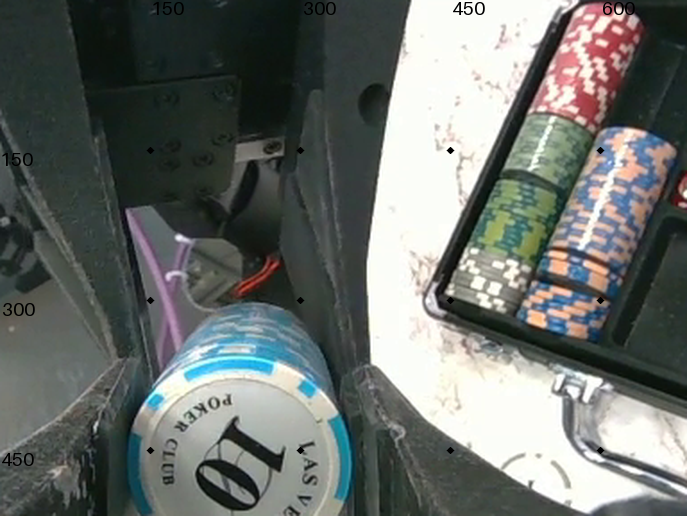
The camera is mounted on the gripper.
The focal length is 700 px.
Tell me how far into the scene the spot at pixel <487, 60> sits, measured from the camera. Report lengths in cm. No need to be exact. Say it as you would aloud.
Forty-nine centimetres
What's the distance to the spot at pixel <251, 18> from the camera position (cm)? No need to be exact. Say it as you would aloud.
Sixteen centimetres
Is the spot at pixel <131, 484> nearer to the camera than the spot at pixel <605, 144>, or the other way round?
The spot at pixel <131, 484>
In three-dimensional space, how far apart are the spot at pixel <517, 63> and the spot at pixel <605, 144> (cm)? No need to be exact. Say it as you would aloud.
Thirteen centimetres
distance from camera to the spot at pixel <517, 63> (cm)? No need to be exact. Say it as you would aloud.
Forty-seven centimetres
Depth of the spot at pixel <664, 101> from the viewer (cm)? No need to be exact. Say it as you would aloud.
Thirty-nine centimetres
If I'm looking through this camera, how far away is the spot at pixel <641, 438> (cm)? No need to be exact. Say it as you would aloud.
Thirty-four centimetres
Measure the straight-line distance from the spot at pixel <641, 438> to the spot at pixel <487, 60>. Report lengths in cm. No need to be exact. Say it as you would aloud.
Twenty-seven centimetres
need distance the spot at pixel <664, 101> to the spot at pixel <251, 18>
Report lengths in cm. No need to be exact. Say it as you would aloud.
Thirty centimetres
